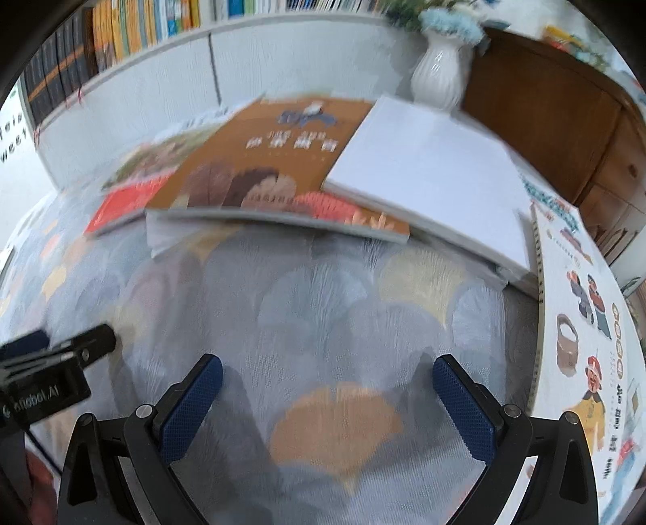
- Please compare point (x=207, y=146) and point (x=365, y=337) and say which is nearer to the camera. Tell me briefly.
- Pretty sure it's point (x=365, y=337).
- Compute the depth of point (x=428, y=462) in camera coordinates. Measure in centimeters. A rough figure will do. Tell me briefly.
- It's 8 cm away.
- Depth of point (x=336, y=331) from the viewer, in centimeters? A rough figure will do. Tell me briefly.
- 12 cm, roughly.
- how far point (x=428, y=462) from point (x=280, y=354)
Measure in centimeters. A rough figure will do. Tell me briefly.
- My estimate is 9 cm.
